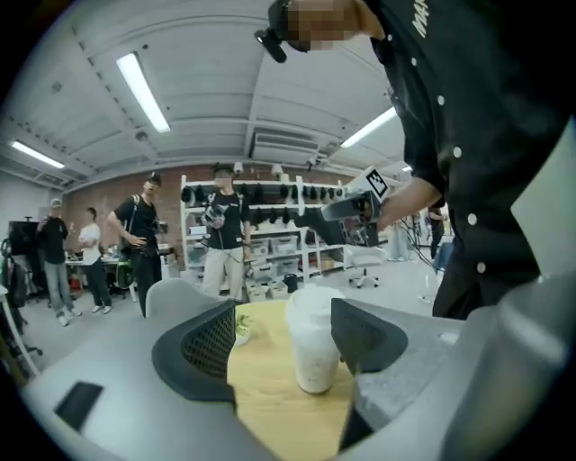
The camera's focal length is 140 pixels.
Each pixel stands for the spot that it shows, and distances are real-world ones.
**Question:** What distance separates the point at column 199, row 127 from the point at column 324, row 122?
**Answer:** Looks like 225.3 cm.

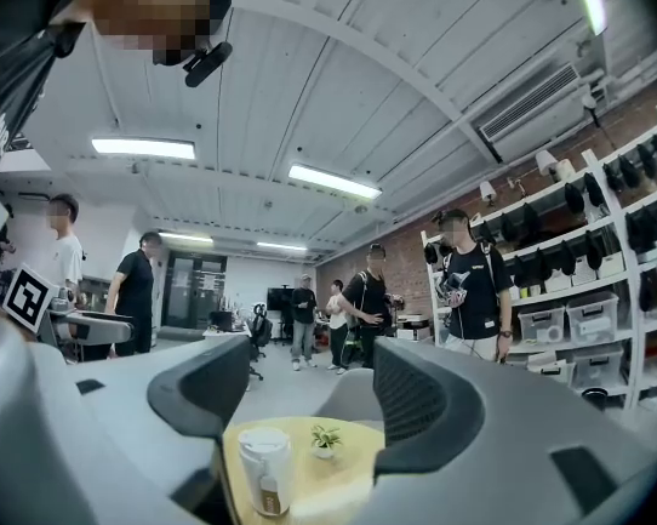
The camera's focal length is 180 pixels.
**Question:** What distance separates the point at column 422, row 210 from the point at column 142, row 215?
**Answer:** Looks like 543.6 cm.

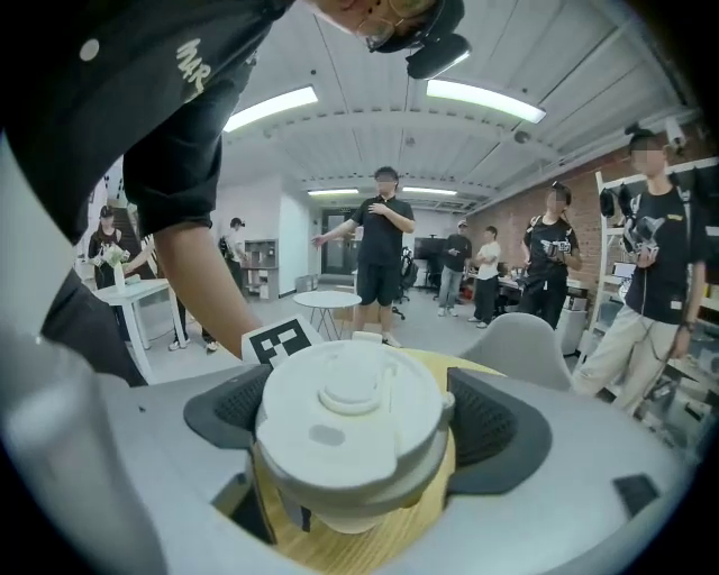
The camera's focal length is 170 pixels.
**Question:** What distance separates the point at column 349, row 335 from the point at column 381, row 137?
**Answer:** Looks like 297.8 cm.

